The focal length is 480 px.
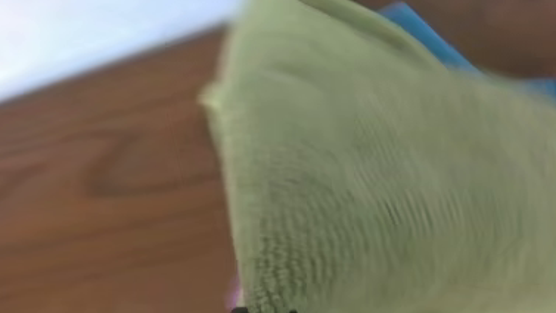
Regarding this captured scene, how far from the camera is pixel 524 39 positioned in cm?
31.5

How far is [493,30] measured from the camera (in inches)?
12.65

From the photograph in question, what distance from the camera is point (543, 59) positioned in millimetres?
308

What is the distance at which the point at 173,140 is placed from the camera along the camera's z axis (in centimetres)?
33.3

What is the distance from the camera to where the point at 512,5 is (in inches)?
12.79

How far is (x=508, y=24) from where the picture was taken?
321 millimetres

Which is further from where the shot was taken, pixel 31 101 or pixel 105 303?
pixel 31 101

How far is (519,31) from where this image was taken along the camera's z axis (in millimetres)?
317

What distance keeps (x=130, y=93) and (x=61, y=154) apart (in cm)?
6.8

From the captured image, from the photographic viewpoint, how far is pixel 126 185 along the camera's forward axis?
32.8cm

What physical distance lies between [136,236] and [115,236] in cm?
1.5

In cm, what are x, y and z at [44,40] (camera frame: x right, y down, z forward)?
(-17.3, -8.6, 34.7)

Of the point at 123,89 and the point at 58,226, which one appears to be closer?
the point at 58,226

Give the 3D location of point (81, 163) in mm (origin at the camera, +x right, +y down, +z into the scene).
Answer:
(-143, 5, 341)

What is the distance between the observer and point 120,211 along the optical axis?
1.055 feet

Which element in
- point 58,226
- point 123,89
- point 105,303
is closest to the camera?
point 105,303

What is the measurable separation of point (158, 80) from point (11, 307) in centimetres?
18.8

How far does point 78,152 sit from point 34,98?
2.70 inches

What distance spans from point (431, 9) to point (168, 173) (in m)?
0.212

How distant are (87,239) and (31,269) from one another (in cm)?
4.5

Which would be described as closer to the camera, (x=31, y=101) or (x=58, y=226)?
(x=58, y=226)

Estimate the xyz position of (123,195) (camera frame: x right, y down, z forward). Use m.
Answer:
(-0.107, 0.027, 0.325)

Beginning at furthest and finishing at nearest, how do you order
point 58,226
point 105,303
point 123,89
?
point 123,89, point 58,226, point 105,303
